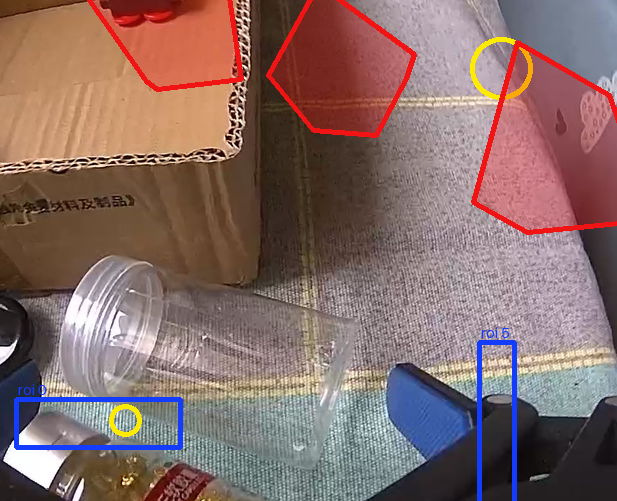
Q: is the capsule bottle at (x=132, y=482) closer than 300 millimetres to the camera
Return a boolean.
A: True
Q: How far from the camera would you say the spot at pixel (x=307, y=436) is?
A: 190 millimetres
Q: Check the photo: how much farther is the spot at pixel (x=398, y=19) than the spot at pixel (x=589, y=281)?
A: 110 millimetres
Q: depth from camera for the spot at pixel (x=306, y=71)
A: 305 millimetres
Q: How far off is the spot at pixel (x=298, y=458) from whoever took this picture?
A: 185 millimetres
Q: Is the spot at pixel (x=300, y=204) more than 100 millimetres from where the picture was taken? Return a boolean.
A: True
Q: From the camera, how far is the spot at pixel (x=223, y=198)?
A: 171 millimetres
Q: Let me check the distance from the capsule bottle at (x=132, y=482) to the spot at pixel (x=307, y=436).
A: 67 millimetres
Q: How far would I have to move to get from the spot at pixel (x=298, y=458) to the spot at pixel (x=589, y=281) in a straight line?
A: 153 millimetres
